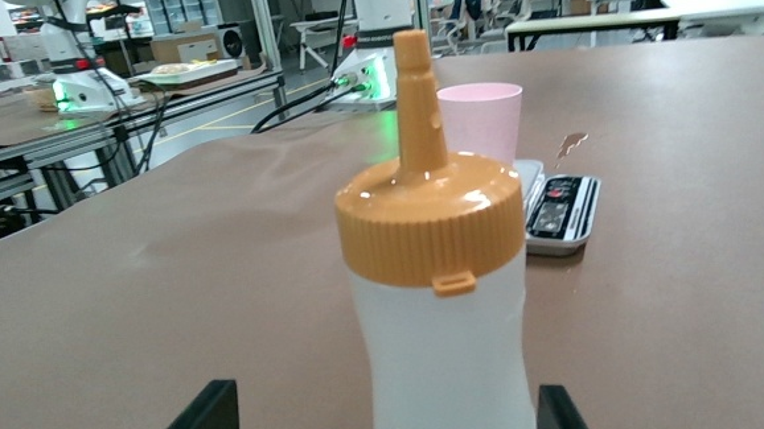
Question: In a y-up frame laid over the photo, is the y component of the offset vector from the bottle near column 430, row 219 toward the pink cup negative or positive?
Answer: positive

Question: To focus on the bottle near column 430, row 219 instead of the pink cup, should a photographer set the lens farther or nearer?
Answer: nearer

